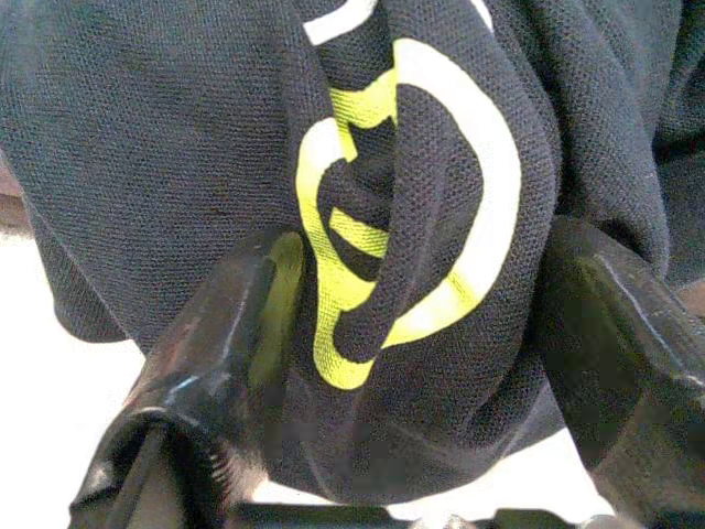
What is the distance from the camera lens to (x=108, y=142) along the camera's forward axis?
98 mm

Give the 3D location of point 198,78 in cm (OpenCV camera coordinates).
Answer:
(-3.2, -3.7, 9.2)

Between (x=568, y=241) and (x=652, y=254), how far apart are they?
0.75 inches

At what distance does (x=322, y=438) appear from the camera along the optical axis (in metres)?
0.11

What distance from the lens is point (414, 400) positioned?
0.320ft

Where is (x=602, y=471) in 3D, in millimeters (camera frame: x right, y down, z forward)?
(38, 32, 69)

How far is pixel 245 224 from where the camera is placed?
0.326 ft

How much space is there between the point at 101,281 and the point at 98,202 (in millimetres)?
19

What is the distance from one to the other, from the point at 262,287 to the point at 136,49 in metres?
0.06

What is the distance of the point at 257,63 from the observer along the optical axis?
0.09m

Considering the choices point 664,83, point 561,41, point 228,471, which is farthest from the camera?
point 664,83

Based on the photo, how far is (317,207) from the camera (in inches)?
3.40

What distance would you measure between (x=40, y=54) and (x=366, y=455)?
0.386 ft

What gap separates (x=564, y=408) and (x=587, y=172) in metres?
0.04

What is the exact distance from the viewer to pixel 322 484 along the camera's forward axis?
0.12 m

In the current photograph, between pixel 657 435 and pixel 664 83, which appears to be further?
pixel 664 83

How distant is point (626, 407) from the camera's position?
0.206 feet

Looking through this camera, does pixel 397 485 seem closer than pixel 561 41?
No

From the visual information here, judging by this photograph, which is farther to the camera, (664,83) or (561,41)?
(664,83)

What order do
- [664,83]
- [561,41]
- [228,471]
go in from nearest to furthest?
[228,471], [561,41], [664,83]

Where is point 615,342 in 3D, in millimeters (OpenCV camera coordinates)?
(38, 12, 64)

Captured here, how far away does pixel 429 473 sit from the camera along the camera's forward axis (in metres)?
0.11

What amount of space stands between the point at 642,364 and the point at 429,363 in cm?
4.0
